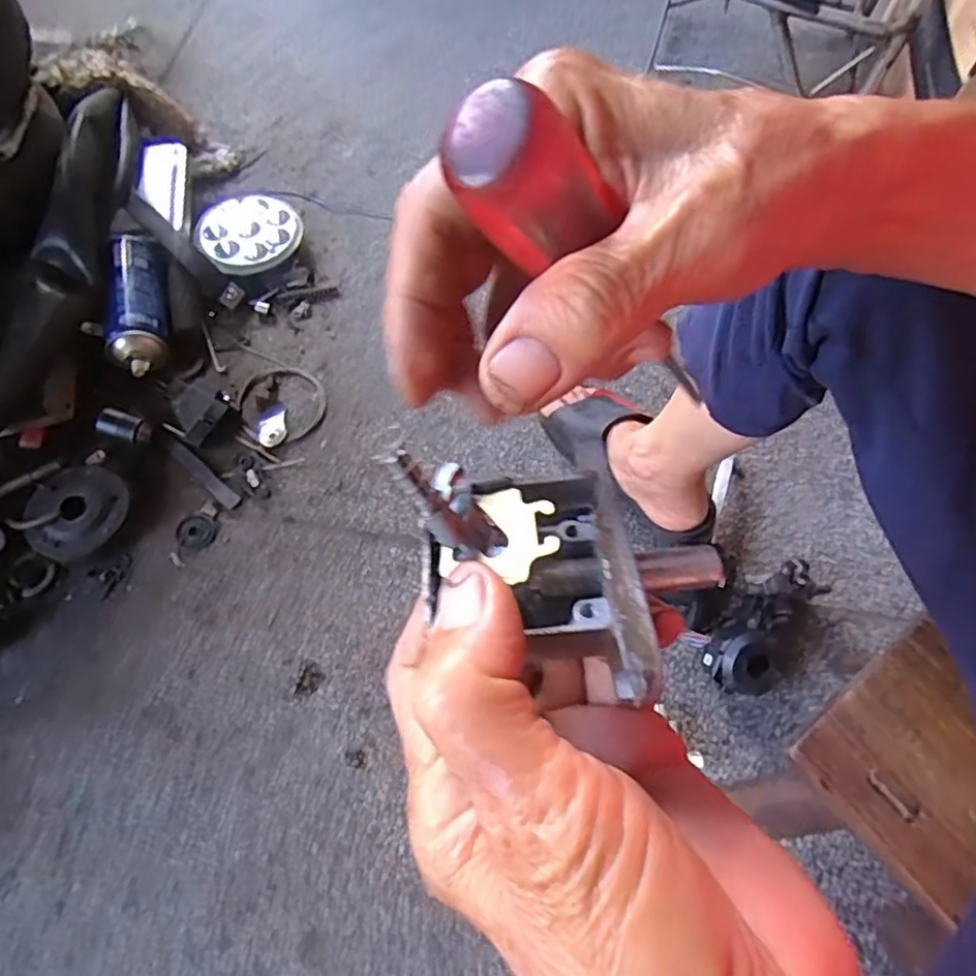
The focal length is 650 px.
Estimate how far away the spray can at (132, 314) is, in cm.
76.4
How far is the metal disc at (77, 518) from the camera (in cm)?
66.8
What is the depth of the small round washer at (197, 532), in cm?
68.0
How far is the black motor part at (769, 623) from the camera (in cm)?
61.5
